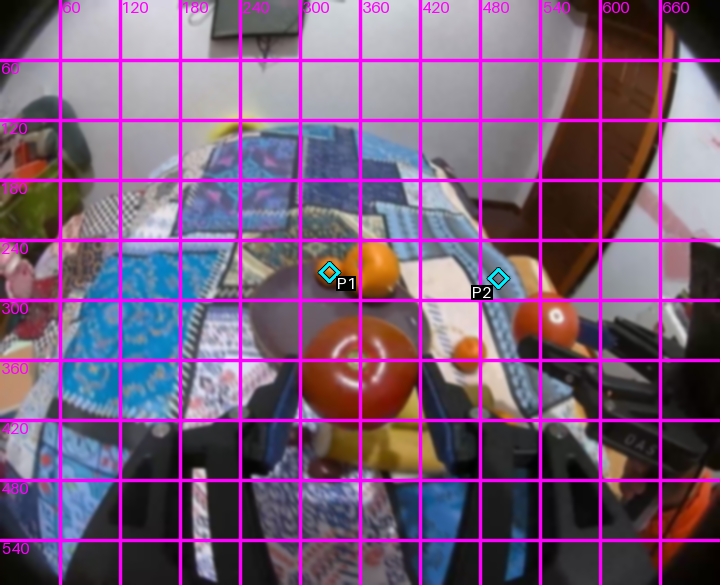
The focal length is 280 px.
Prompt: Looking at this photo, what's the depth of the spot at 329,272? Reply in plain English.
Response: The picture puts the spot at 329,272 at a depth of 32.7 cm.

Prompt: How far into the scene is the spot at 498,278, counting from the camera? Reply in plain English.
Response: The picture puts the spot at 498,278 at a depth of 35.9 cm.

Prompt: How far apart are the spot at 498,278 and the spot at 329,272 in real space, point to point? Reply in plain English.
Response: A straight line from the spot at 498,278 to the spot at 329,272 would be 23.5 cm long.

